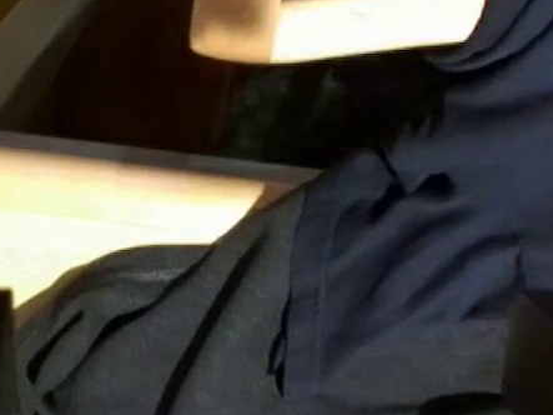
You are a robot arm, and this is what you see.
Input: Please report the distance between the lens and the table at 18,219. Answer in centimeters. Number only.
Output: 49.0
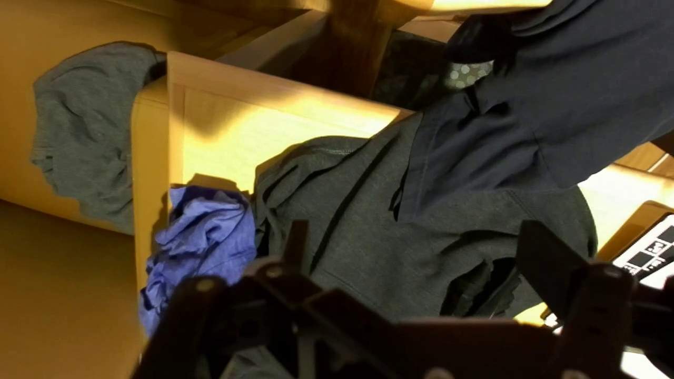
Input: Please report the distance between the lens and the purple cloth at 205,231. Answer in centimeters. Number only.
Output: 39.0
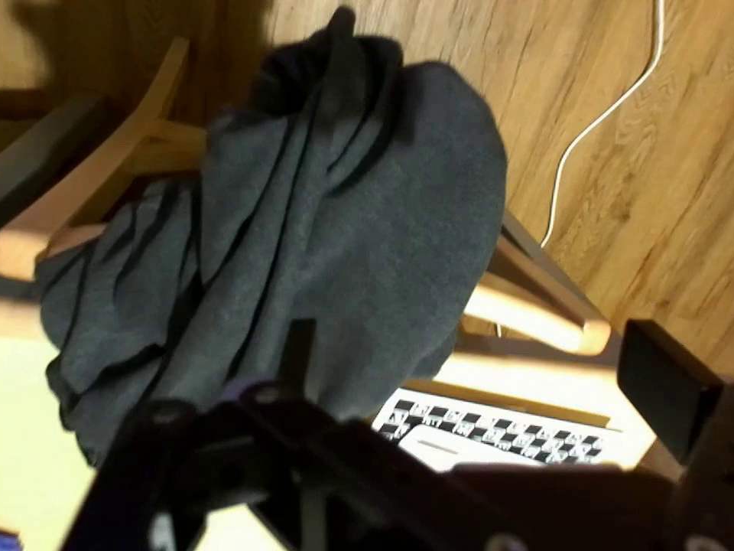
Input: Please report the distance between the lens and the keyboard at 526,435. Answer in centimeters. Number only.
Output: 63.5
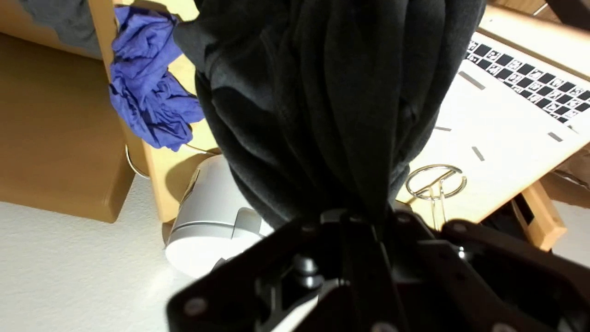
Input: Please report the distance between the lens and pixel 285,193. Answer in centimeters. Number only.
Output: 16.1
